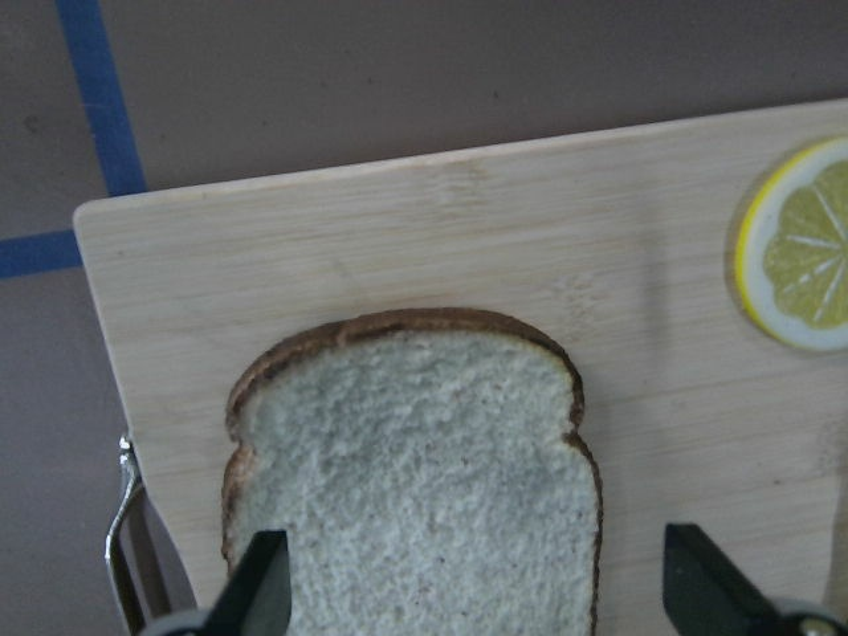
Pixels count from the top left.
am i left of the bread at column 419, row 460 nope
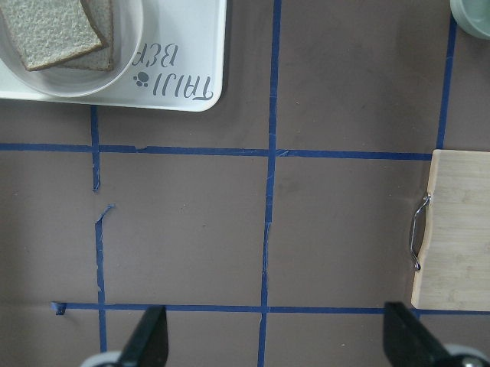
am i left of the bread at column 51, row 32 nope
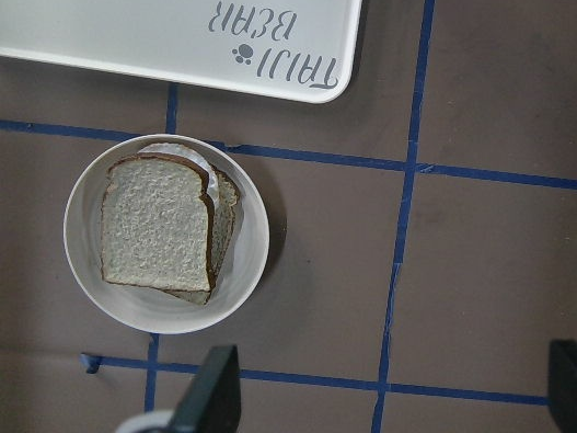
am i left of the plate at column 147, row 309 nope
